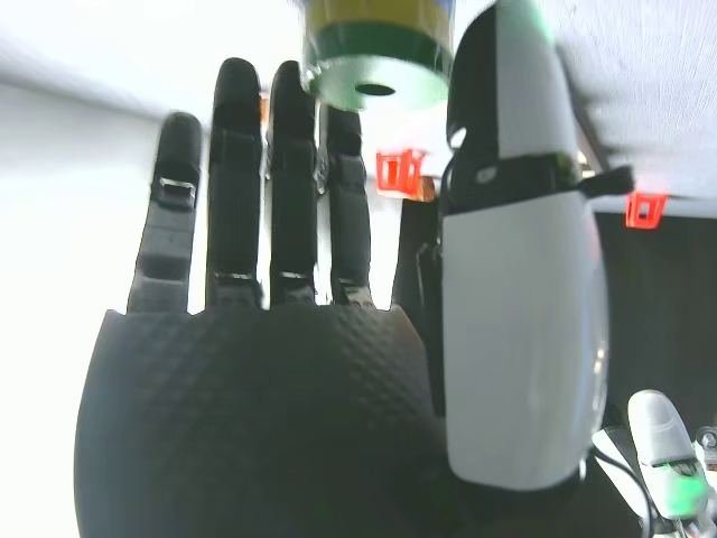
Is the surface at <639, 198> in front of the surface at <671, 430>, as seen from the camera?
Nope.
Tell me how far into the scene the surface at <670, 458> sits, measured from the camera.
About 24.9 centimetres.
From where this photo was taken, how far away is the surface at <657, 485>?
About 25.3 centimetres.
